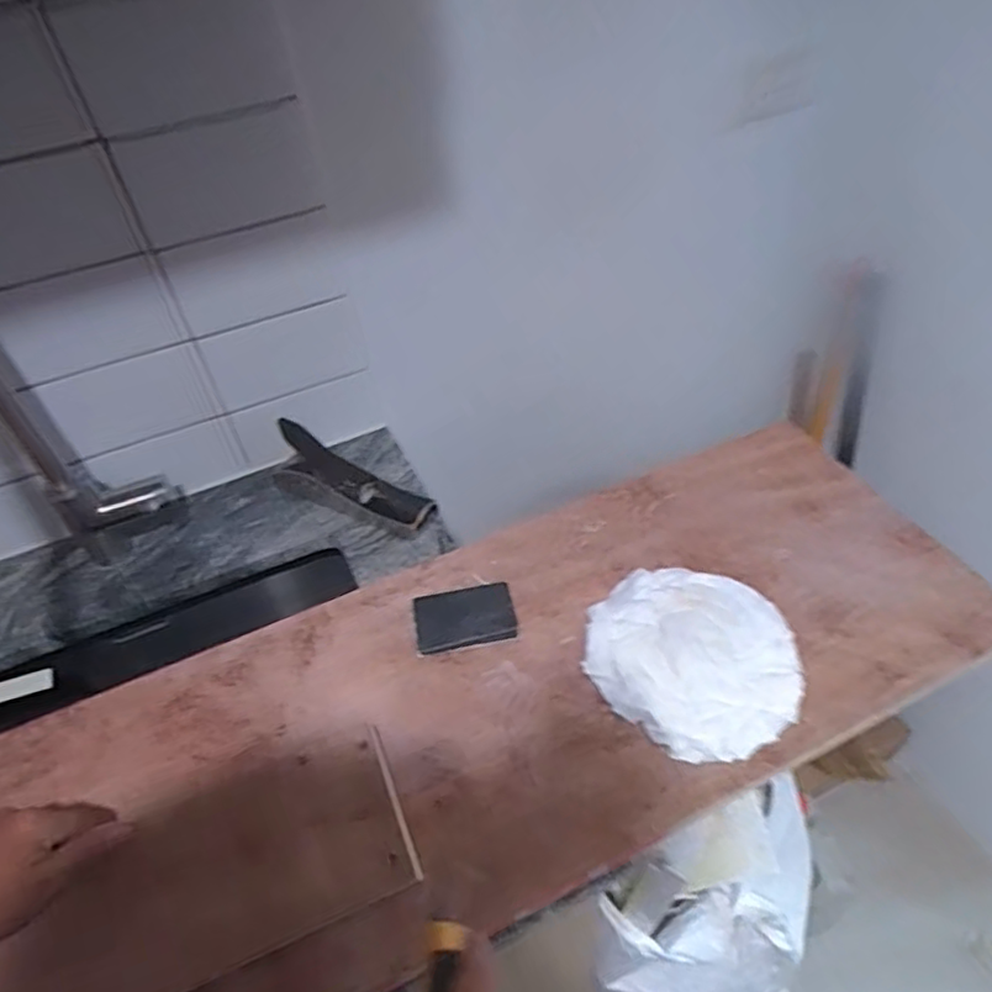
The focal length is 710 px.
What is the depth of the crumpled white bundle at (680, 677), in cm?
62.9
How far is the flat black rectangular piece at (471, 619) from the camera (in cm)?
67.7
